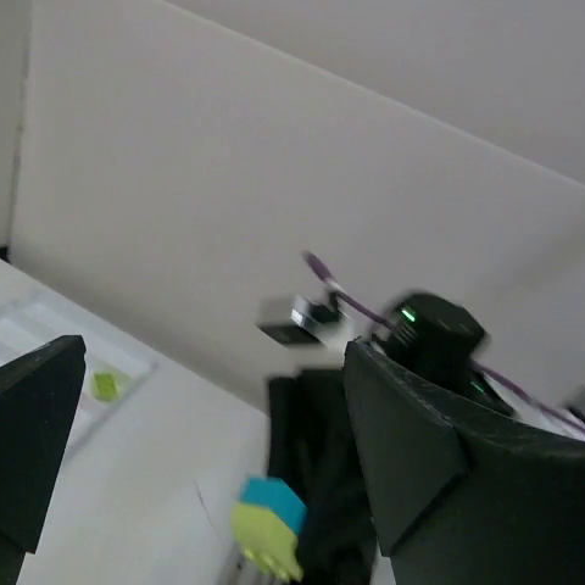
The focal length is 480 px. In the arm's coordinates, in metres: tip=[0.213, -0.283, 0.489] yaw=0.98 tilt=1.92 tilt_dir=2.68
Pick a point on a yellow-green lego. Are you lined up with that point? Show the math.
Yellow-green lego: pixel (267, 541)
Spot straight below the gripper: below the picture
Gap right in the picture ≈ 0.085 m
Gap up in the picture ≈ 0.051 m
Picture right, in the arm's axes = (cos(yaw), sin(yaw)) = (cos(0.98), sin(0.98)) = (0.557, 0.830)
Picture up, in the arm's axes = (-sin(yaw), cos(yaw)) = (-0.830, 0.557)
Move = gap right * picture right + gap up * picture up = 0.085 * (0.557, 0.830) + 0.051 * (-0.830, 0.557) = (0.005, 0.099) m
Goal = tip + move = (0.213, -0.283) + (0.005, 0.099) = (0.218, -0.184) m
Distance to move = sqrt(0.005^2 + 0.099^2) = 0.099 m
Lined up (within 0.02 m)? 0.099 >= 0.02, so no
